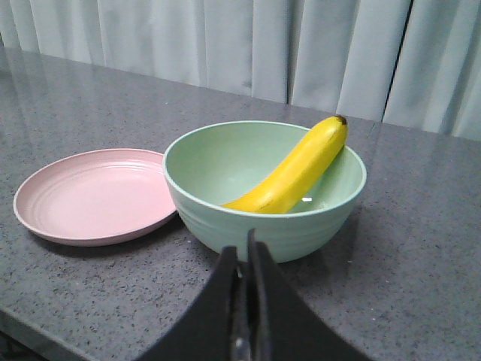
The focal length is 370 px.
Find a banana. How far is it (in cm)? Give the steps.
Pixel: (276, 195)
Edge pixels: (282, 161), (307, 190)
Size in pixels = sqrt((307 - 282)^2 + (190 - 161)^2) = 38 px
Real size: about 4.1 cm
Depth = focal length * real size / size in pixels = 370 * 4.1 / 38 = 39.9 cm
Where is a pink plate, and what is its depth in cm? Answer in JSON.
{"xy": [102, 197], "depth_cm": 46.3}
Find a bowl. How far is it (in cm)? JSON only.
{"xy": [216, 162], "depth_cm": 44.8}
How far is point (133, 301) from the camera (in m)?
0.329
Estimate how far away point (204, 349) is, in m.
0.064
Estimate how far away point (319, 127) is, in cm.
39.3
